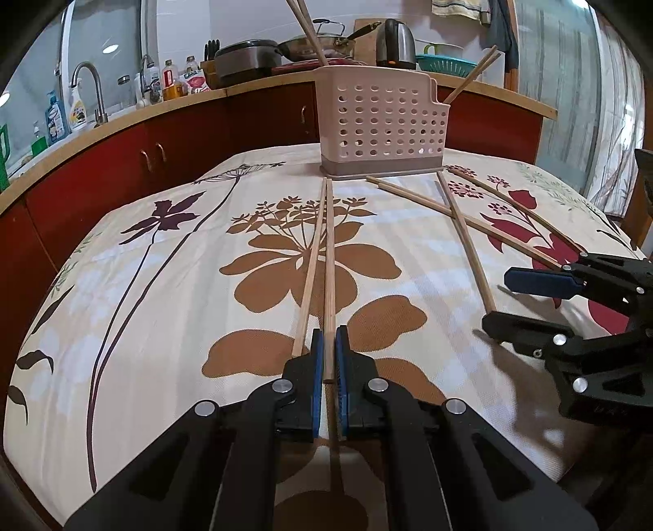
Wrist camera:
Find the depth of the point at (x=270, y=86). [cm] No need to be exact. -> 66 centimeters
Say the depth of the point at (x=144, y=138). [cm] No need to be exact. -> 48 centimeters
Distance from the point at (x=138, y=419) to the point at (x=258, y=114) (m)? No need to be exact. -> 0.95 meters
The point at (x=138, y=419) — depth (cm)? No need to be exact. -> 9 centimeters
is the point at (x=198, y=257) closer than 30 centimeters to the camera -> yes
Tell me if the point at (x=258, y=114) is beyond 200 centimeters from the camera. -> no
